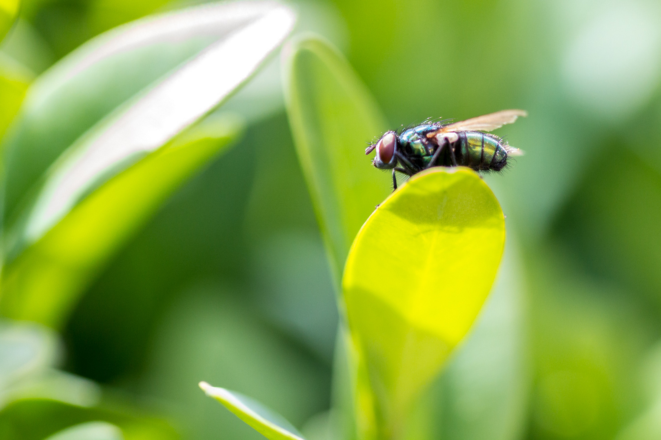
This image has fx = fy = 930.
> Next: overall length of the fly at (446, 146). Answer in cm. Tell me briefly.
Around 1.0 centimeters long.
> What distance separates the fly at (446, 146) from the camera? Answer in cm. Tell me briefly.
About 5.6 centimeters from the camera.
